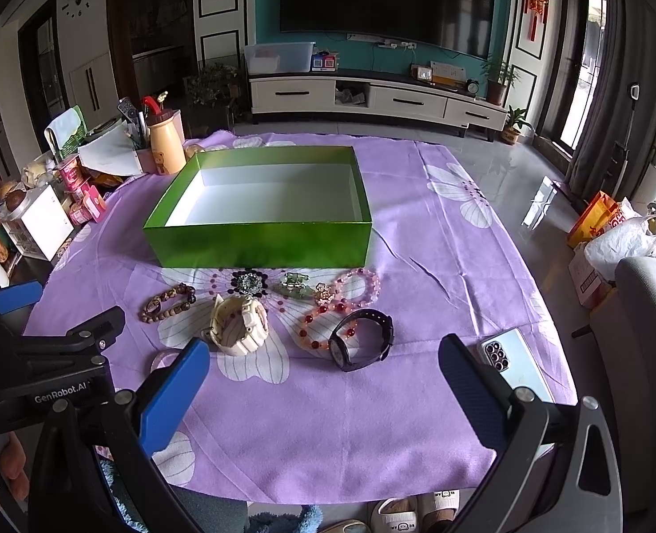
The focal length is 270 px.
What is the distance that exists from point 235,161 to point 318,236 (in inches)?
9.78

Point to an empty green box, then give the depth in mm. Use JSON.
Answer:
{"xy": [259, 244], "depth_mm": 305}

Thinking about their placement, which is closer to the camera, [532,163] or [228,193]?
[228,193]

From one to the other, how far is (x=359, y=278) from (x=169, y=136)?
481 millimetres

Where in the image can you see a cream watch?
(238, 323)

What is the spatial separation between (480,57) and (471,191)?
2122mm

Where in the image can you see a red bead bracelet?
(319, 323)

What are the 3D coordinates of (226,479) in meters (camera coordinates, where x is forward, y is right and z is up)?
(0.171, -0.087, -0.186)

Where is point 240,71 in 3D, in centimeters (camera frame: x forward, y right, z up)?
(158.0, -64.6, 144.4)

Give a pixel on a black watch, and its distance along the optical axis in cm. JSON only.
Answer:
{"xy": [363, 339], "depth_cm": 27.9}

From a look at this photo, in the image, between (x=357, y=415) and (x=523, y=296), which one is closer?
(x=357, y=415)

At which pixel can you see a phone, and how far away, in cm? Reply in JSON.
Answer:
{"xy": [514, 365], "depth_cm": 24.4}

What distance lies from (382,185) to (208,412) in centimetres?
44.3

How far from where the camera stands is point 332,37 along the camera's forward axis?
153.0 centimetres

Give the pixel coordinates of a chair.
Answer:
[650, 308]

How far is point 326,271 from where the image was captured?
1.112ft

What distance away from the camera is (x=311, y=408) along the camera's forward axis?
0.229 metres

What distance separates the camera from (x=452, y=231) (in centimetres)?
40.1

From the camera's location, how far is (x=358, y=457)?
196mm

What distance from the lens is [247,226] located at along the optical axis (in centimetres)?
28.3

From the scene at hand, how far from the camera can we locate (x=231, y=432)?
205mm

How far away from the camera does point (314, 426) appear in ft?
0.711

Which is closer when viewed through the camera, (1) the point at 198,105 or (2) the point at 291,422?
(2) the point at 291,422
